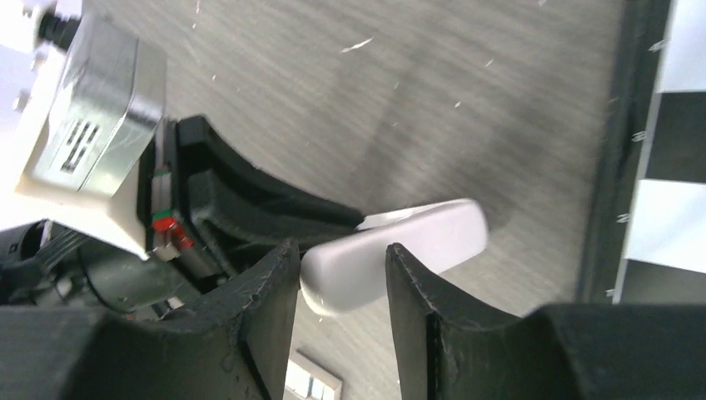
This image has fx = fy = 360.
### Which is closer to the camera if you compare the point at column 509, row 123 and the point at column 51, row 210?
point at column 51, row 210

### Please compute the straight-line distance between the point at column 105, row 28 and the point at column 385, row 142. Report lengths in inches. Digits only.
6.5

### Which is nearer to us in this shot, the point at column 385, row 142 or the point at column 535, row 156?
point at column 535, row 156

### Between the point at column 294, row 30 and the point at column 85, row 200, what's closest to the camera?
point at column 85, row 200

### Range to the point at column 105, row 28 (inches)? Digits only.
4.2

